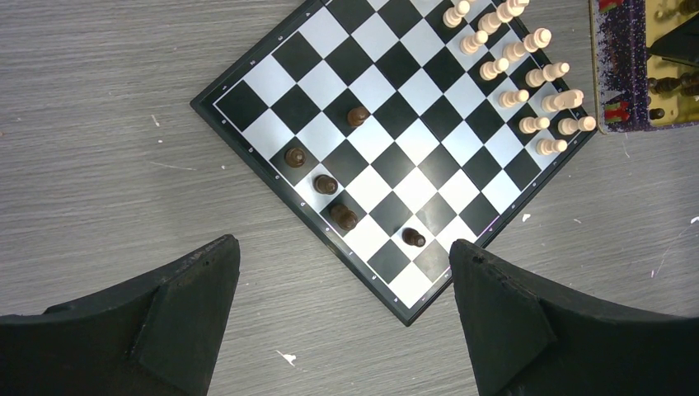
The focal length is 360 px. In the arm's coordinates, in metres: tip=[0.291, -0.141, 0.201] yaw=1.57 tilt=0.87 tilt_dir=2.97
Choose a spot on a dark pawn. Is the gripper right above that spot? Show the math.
Dark pawn: pixel (343, 214)
Spot straight below the gripper: (307, 216)
Error right in the picture ≈ 0.028 m
Error up in the picture ≈ 0.003 m
Picture right, in the arm's axes = (cos(yaw), sin(yaw)) = (cos(1.57), sin(1.57)) = (0.001, 1.000)
Picture up, in the arm's axes = (-sin(yaw), cos(yaw)) = (-1.000, 0.001)
Move = error right × picture right + error up × picture up = 0.028 × (0.001, 1.000) + 0.003 × (-1.000, 0.001) = (-0.003, 0.028) m
Goal = tip + move = (0.291, -0.141) + (-0.003, 0.028) = (0.288, -0.113) m
Length of the move = √((-0.003)² + 0.028²) = 0.028 m
Lined up (within 0.02 m)? 0.028 ≥ 0.02, so no
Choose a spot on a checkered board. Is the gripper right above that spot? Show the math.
Checkered board: pixel (438, 168)
Spot straight below the gripper: (307, 216)
Error right in the picture ≈ 0.122 m
Error up in the picture ≈ 0.043 m
Picture right, in the arm's axes = (cos(yaw), sin(yaw)) = (cos(1.57), sin(1.57)) = (0.001, 1.000)
Picture up, in the arm's axes = (-sin(yaw), cos(yaw)) = (-1.000, 0.001)
Move = error right × picture right + error up × picture up = 0.122 × (0.001, 1.000) + 0.043 × (-1.000, 0.001) = (-0.043, 0.122) m
Goal = tip + move = (0.291, -0.141) + (-0.043, 0.122) = (0.248, -0.019) m
Length of the move = √((-0.043)² + 0.122²) = 0.129 m
Lined up (within 0.02 m)? 0.129 ≥ 0.02, so no
